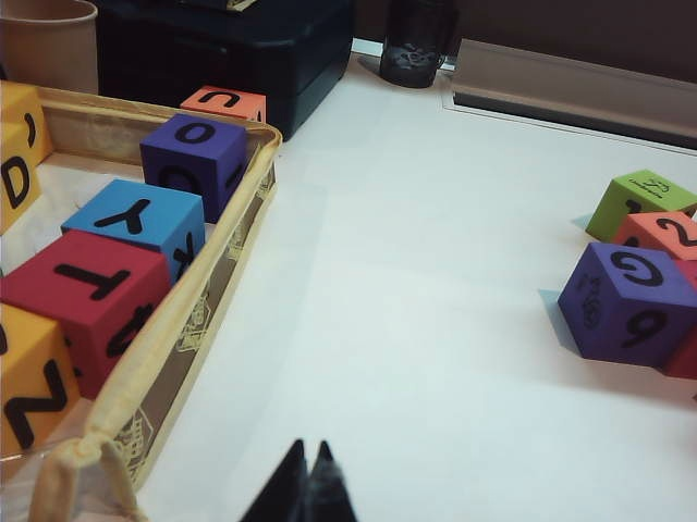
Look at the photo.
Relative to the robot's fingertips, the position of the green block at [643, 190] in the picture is higher.
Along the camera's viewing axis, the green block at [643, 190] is 37.4 centimeters out.
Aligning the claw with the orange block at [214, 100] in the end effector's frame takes 10.4 centimeters to the left and 0.4 centimeters up.
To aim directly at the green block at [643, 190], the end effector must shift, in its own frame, down.
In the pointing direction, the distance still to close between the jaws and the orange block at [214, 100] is 32.7 centimeters.
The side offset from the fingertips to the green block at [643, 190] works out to 22.1 centimeters to the right.
